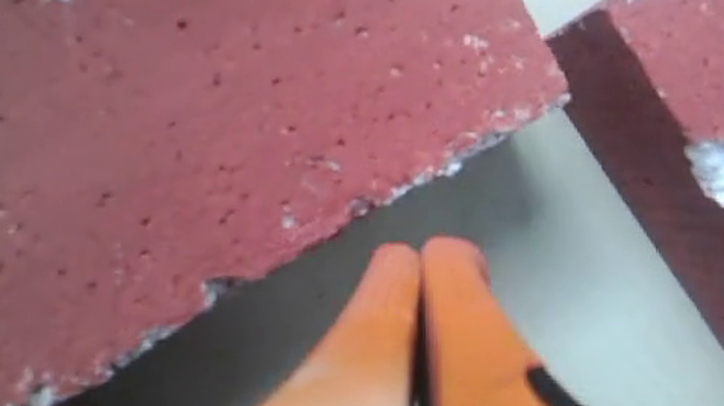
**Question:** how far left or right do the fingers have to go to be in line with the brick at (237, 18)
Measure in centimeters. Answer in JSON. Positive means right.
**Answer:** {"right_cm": -3.3}

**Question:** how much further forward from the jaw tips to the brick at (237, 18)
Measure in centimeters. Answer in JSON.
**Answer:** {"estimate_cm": 2.9}

